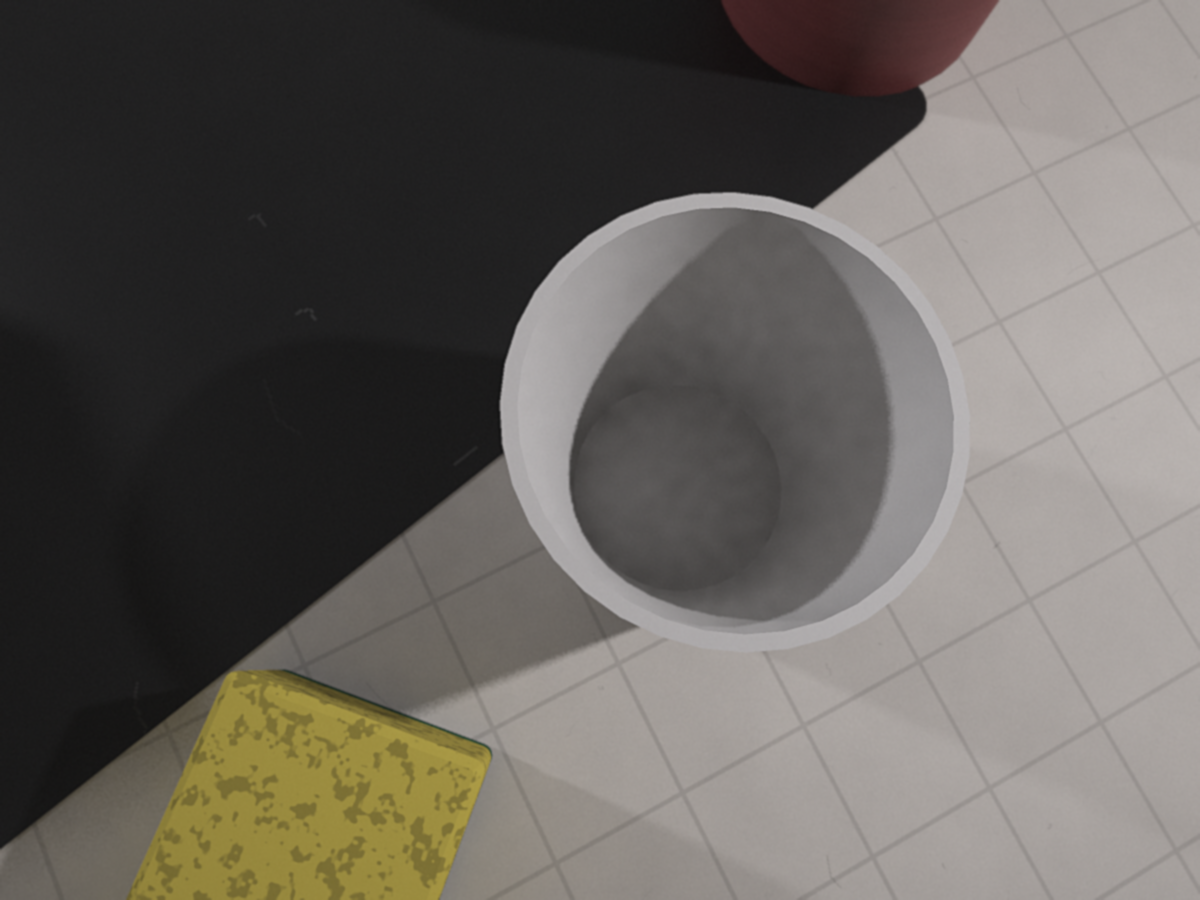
[request] Report the depth value at the cup seen at (x=735, y=422).
A. 42.5cm B. 74.2cm C. 24.4cm D. 129.3cm
[reply] C
[request] How wide does the hand have to open to take the cup seen at (x=735, y=422)?
A. 12.2cm B. 8.5cm C. 6.0cm
[reply] B
